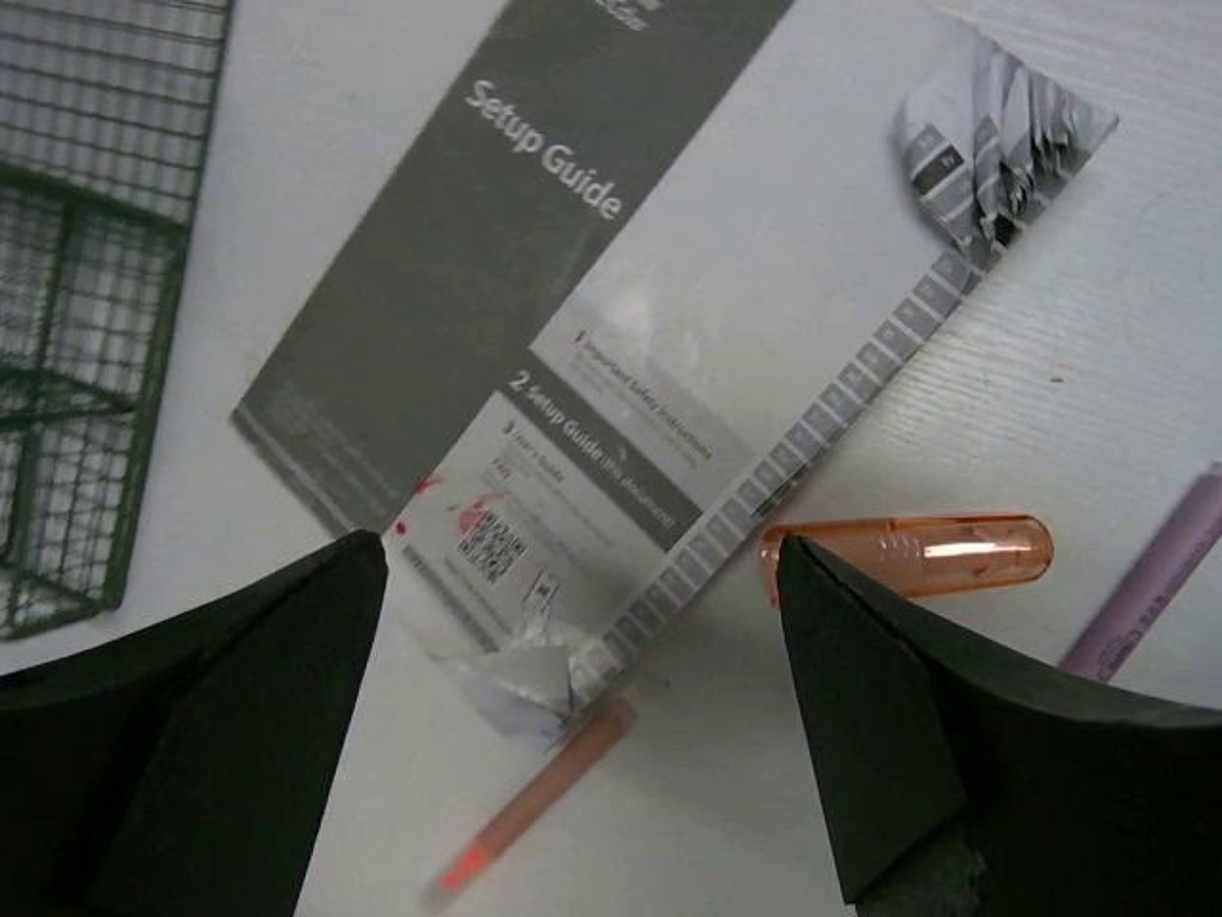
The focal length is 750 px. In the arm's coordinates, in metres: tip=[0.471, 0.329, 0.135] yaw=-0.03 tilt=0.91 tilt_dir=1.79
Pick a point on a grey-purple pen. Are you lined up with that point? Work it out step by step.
Grey-purple pen: at (1190, 530)
Where the gripper would land if lowered vertically: (682, 519)
Gap right in the image ~ 0.146 m
Gap up in the image ~ 0.000 m
Image right, in the arm's axes = (cos(yaw), sin(yaw)) = (cos(-0.03), sin(-0.03)) = (1.000, -0.030)
Image up, in the arm's axes = (-sin(yaw), cos(yaw)) = (0.030, 1.000)
Move = gap right * image right + gap up * image up = 0.146 * (1.000, -0.030) + 0.000 * (0.030, 1.000) = (0.146, -0.004) m
Goal = tip + move = (0.471, 0.329) + (0.146, -0.004) = (0.617, 0.325) m
Distance to move = sqrt(0.146**2 + (-0.004)**2) = 0.146 m
Lined up (within 0.02 m)? 0.146 >= 0.02, so no
